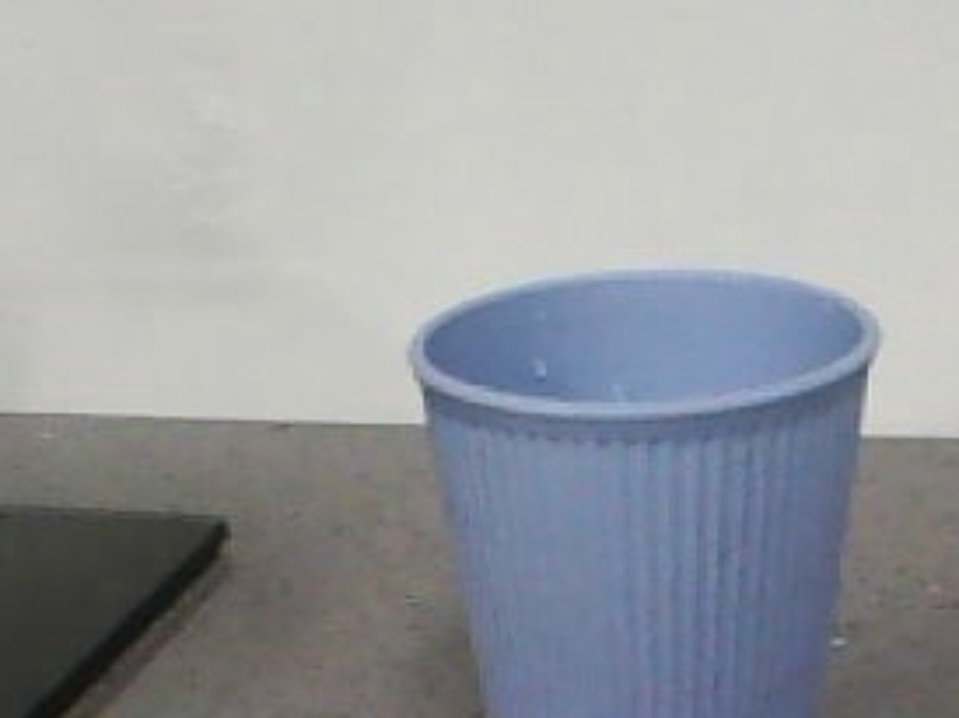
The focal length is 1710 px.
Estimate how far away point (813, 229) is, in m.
0.519
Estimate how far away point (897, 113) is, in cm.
49.8
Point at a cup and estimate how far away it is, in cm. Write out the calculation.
Position in the image: (649, 597)
Edge pixels: (463, 595), (838, 595)
Apparent size = 838 − 463 = 375 px
Real size ≈ 6.4 cm
Distance = focal length × real size / apparent size = 1710 × 6.4 / 375 = 29.2 cm
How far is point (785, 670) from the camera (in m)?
0.293
